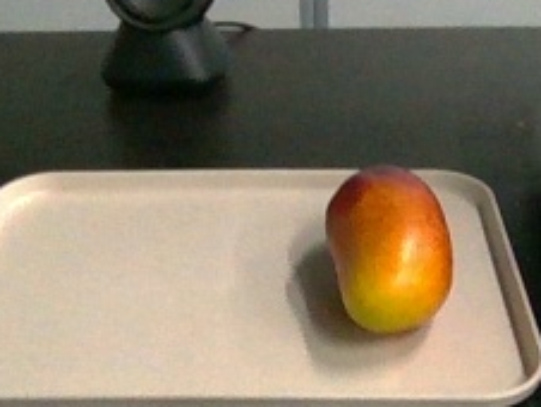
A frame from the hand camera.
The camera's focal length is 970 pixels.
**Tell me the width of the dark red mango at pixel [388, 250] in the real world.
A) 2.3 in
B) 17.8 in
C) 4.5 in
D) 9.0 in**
A) 2.3 in

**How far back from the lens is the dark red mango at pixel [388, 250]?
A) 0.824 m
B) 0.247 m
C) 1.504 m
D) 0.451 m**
D) 0.451 m

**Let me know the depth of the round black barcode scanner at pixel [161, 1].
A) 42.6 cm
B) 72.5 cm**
B) 72.5 cm

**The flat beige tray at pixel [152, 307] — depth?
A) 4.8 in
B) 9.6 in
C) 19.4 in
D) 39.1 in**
C) 19.4 in

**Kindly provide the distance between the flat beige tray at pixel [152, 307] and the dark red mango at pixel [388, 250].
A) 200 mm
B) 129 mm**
B) 129 mm

